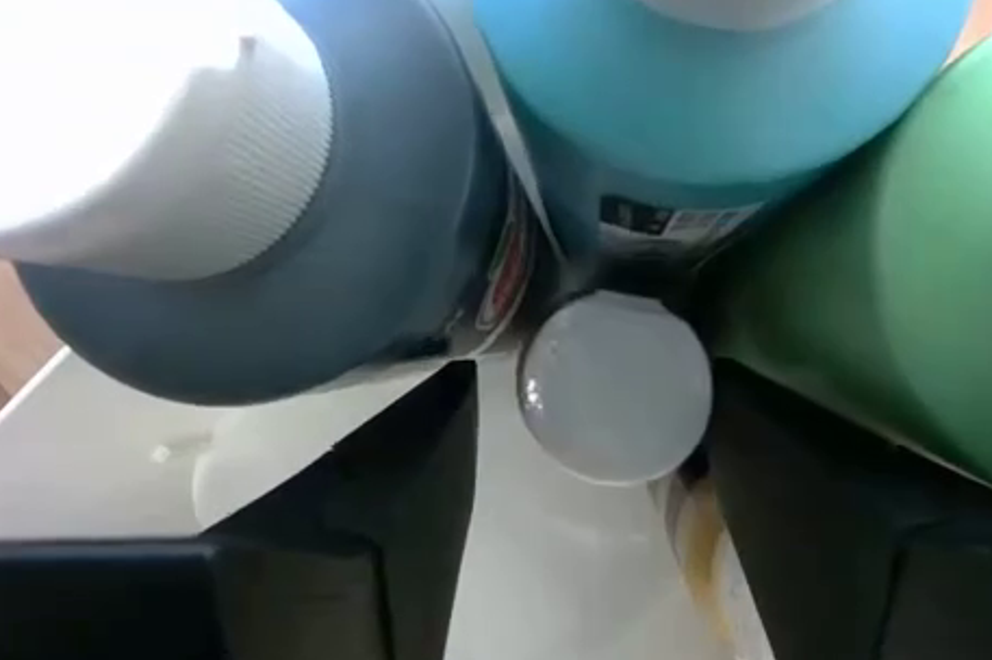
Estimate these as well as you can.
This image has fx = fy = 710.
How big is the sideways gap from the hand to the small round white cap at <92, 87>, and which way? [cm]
left by 3.6 cm
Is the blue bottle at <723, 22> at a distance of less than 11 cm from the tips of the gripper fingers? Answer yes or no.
yes
